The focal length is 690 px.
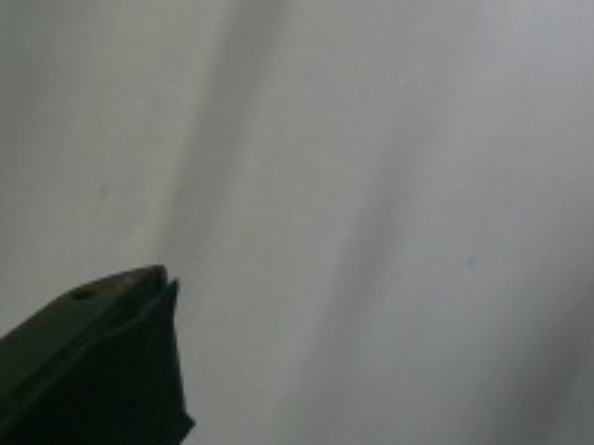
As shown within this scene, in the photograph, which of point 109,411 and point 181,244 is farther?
point 181,244

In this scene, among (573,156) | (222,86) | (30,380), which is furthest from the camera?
(222,86)

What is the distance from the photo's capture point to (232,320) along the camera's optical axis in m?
0.151

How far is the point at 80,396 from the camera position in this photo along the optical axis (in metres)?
0.074

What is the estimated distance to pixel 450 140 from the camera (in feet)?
0.432

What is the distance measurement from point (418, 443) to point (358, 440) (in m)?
0.013

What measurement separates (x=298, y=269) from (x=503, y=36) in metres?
0.062

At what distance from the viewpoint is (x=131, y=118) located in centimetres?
15.2

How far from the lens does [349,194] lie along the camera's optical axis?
0.457 ft

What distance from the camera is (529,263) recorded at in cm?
12.9

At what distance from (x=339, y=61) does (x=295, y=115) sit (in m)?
0.014

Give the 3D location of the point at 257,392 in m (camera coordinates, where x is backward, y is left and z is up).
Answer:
(-0.151, 0.008, -0.037)

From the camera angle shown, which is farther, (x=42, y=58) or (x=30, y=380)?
(x=42, y=58)

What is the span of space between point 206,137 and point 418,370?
0.211 ft

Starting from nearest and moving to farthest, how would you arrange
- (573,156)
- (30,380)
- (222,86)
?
(30,380) < (573,156) < (222,86)

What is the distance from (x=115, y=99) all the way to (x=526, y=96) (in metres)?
0.083

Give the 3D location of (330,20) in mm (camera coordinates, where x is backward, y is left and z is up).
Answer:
(-137, -7, 39)

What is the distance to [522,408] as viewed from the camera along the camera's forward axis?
13.3cm

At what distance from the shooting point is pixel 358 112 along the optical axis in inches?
5.39

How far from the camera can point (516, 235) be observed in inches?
5.09

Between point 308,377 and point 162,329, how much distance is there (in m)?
0.063

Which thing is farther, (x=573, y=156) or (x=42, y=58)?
(x=42, y=58)

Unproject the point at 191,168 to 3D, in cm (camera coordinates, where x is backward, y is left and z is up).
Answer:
(-15.0, 2.1, 1.1)
